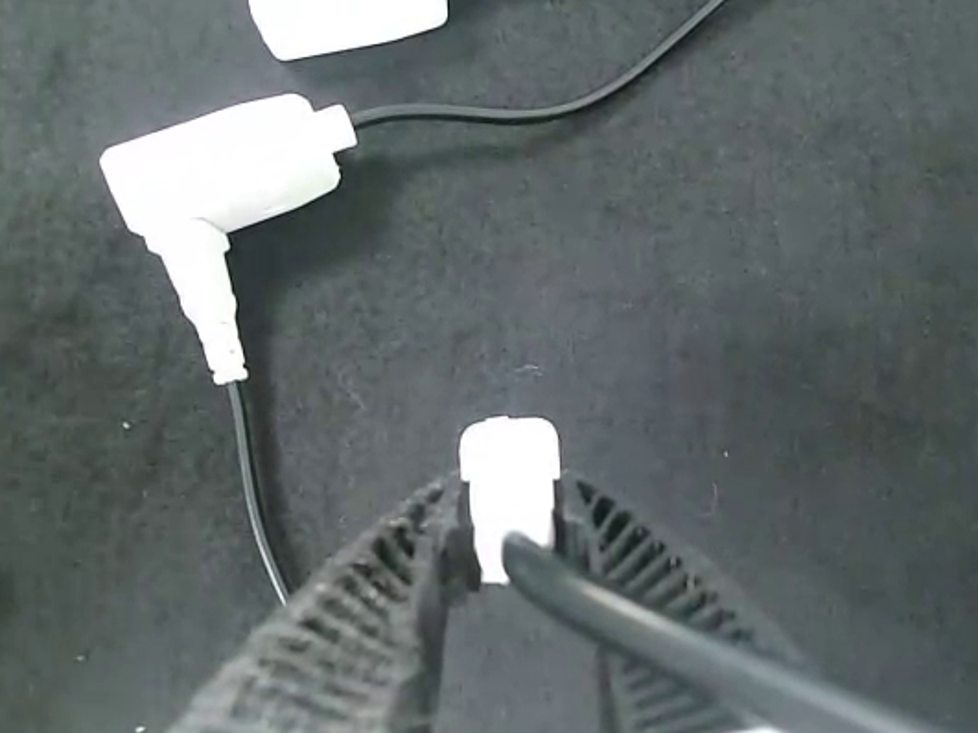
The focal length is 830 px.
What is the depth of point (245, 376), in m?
0.207
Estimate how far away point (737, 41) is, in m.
0.236
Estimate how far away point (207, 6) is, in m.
0.223
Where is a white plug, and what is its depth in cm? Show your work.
Position in the image: (511, 459)
Endpoints: (470, 500), (553, 500)
Size in pixels = 553 − 470 = 83 px
Physical size ≈ 1.2 cm
Distance = focal length × physical size / size in pixels = 830 × 1.2 / 83 = 12.0 cm
